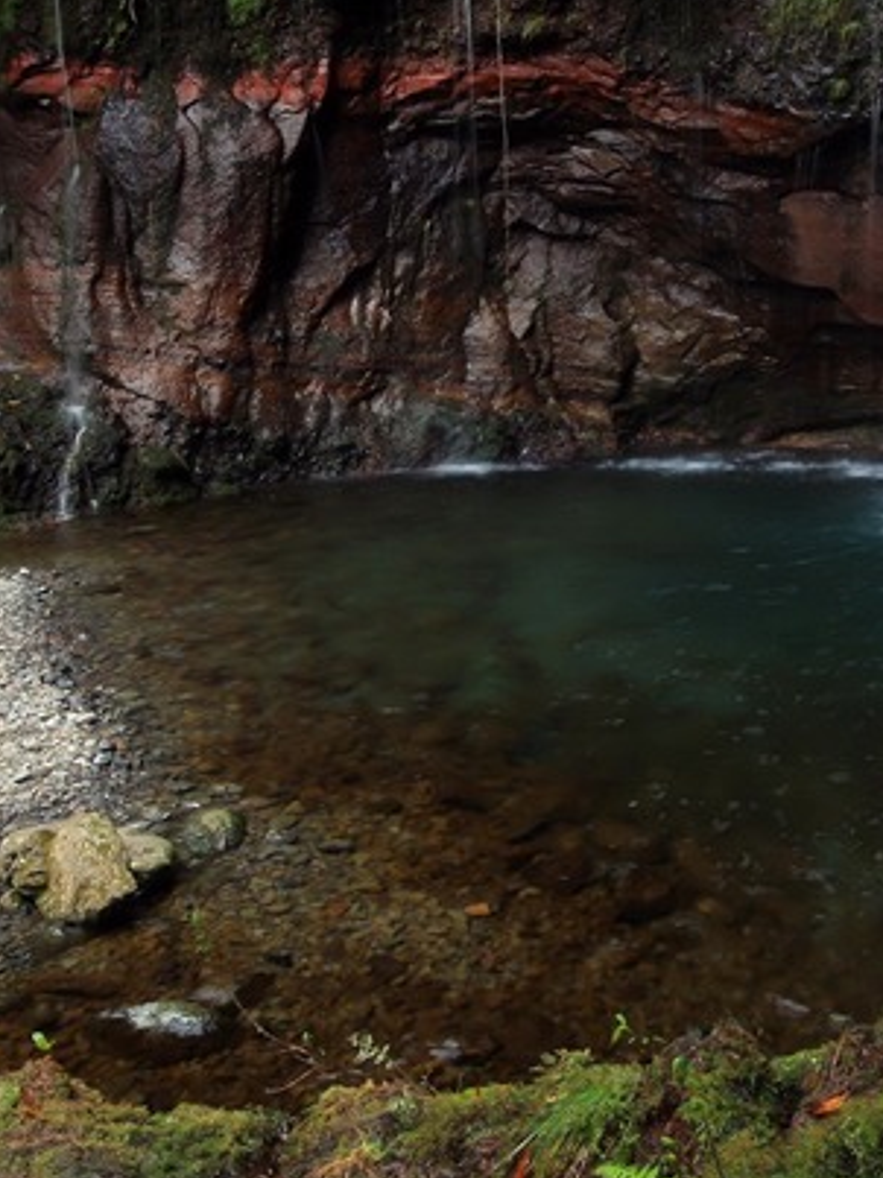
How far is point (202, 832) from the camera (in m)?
5.736
